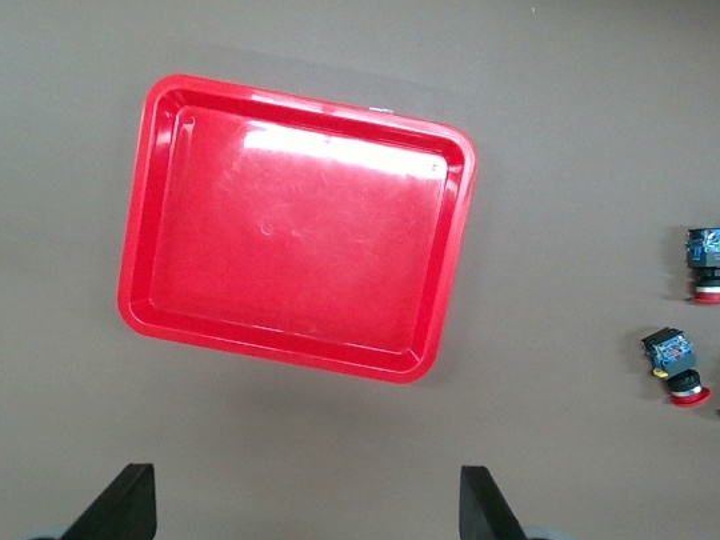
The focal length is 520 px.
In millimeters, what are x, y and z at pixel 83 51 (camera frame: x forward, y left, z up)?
(515, 280, 222)

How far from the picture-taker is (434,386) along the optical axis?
56.4 cm

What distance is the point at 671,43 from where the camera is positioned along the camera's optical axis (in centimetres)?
52.9

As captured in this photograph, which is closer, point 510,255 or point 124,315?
point 124,315

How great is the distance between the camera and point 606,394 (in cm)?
56.9

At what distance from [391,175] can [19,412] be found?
19.15 inches

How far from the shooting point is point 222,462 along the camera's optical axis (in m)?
0.57

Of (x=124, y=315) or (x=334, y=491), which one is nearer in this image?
(x=124, y=315)

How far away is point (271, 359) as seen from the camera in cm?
52.3

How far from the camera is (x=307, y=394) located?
56.3 cm

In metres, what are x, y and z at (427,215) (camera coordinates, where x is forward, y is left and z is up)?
(0.539, -0.069, 0.056)

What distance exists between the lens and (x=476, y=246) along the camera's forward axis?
0.55m

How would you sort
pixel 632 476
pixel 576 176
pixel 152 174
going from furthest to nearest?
pixel 632 476
pixel 576 176
pixel 152 174

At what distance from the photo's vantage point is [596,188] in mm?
544

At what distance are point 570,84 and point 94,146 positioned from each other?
0.49 m

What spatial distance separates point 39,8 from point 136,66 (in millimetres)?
111

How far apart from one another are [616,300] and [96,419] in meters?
0.58

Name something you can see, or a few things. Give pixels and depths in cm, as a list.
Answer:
- red buttons [676, 362]: 53.5 cm
- red tray [298, 348]: 53.0 cm
